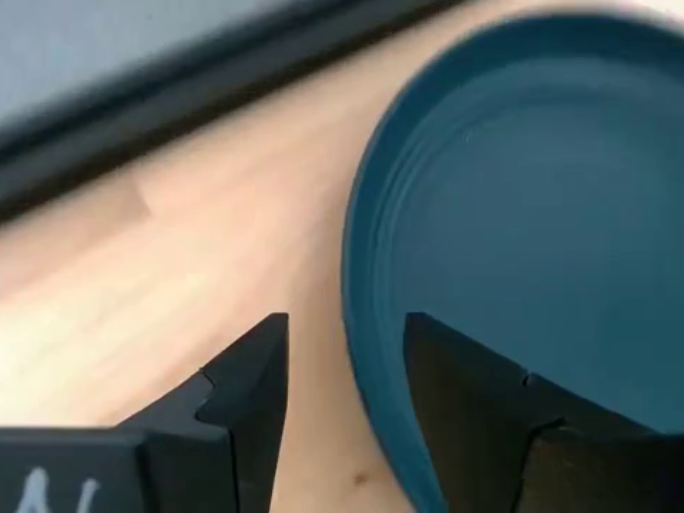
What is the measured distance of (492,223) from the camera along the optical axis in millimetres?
168

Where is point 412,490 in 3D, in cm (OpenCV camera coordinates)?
(1.9, 6.3, 12.5)

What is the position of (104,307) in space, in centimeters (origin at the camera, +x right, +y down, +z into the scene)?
(-7.3, 1.6, 13.7)

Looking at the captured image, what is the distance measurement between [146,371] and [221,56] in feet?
0.336

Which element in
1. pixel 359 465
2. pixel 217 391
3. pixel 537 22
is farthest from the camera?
pixel 537 22

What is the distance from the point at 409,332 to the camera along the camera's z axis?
0.104m

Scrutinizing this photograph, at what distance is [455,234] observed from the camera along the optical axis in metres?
0.164

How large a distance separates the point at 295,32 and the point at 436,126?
58mm

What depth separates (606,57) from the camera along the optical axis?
178mm

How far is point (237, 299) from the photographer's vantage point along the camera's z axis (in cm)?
14.7

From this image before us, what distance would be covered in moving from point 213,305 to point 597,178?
148 mm

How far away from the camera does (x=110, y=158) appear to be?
141 mm

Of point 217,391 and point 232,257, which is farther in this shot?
point 232,257

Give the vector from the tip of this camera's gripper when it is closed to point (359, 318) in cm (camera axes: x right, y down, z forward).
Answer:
(0.4, -0.2, 2.9)

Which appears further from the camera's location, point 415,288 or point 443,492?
point 415,288

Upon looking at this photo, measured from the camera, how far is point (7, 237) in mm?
134

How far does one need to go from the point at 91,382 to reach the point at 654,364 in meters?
0.189

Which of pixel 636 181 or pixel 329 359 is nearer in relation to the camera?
pixel 329 359

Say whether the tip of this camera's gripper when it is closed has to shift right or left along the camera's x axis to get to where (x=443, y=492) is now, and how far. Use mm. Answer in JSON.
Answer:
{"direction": "right", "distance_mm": 18}

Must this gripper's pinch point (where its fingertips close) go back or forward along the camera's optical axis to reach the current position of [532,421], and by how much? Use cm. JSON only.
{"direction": "back", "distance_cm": 4.8}

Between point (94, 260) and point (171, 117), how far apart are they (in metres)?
0.051

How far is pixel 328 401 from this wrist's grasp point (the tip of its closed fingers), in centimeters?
4.6

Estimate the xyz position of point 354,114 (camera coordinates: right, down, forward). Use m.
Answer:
(0.004, -0.053, 0.173)

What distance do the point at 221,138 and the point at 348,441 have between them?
0.109 m

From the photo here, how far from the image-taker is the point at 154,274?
0.468ft

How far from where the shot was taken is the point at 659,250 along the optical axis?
0.594 ft

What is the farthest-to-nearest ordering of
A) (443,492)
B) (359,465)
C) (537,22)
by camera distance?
(537,22), (359,465), (443,492)
